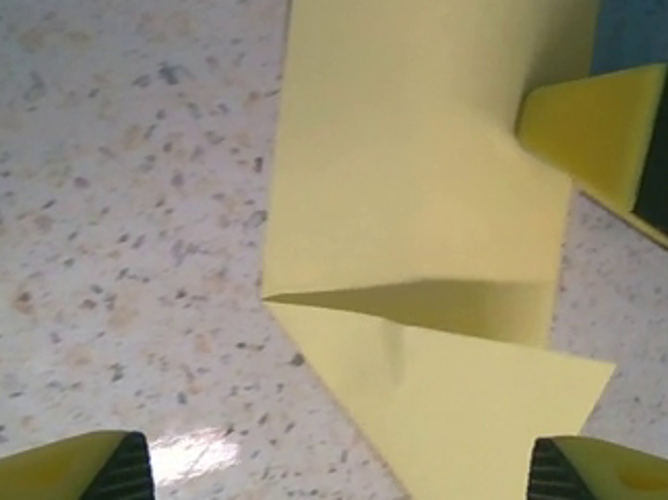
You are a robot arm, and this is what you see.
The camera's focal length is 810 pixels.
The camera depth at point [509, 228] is 9.2 inches.
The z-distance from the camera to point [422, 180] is 8.0 inches.
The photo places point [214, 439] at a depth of 7.2 inches.
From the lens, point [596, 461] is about 3.2 inches away.
